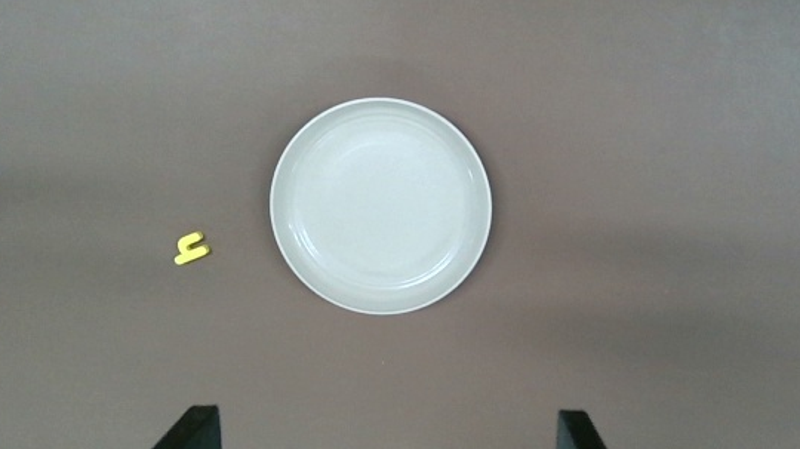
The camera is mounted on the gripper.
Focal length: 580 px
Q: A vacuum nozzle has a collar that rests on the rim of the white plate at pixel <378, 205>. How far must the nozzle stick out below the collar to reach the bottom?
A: 1.8 centimeters
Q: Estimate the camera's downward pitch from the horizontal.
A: 76 degrees
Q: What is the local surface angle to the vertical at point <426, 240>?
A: 88 degrees
